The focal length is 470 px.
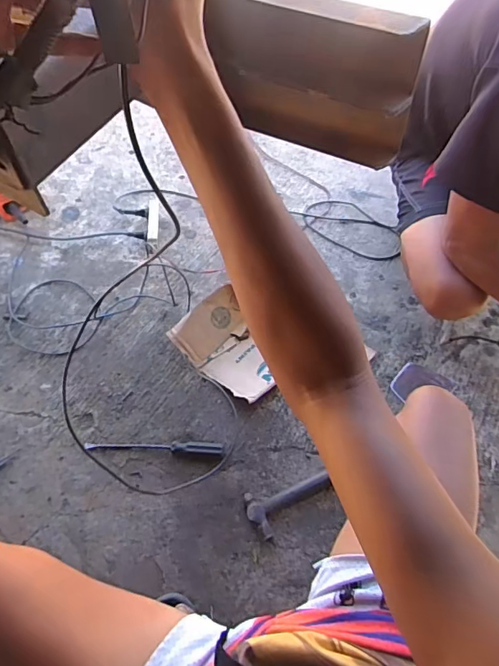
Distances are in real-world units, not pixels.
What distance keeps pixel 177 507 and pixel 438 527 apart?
2.273 feet

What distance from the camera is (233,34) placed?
0.498 metres

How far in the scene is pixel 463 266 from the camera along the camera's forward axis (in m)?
0.778

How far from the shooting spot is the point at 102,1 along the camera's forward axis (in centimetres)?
22.4

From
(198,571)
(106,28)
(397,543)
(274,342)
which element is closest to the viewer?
(106,28)

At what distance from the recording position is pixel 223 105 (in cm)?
29.9

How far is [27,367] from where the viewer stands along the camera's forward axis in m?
1.047

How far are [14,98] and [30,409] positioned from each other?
860 mm

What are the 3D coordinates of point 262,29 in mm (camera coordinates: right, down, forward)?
(14, -316, 488)

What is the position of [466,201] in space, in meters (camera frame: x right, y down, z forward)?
(0.328, -0.199, 0.707)

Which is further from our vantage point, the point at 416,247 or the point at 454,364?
the point at 454,364

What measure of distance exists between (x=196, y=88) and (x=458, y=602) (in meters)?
0.330

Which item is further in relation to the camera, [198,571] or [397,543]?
[198,571]

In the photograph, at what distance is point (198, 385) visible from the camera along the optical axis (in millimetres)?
1014

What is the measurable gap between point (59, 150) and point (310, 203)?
915mm

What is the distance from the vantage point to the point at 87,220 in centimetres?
126.5

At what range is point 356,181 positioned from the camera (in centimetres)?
138.7

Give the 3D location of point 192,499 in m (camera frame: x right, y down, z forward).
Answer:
(-0.107, 0.314, 0.882)

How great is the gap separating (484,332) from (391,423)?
834mm

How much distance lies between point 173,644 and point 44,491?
0.497m

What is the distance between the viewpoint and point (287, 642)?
47.6 centimetres

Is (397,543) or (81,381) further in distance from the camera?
(81,381)

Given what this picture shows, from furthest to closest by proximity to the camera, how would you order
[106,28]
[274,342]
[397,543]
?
[274,342] → [397,543] → [106,28]
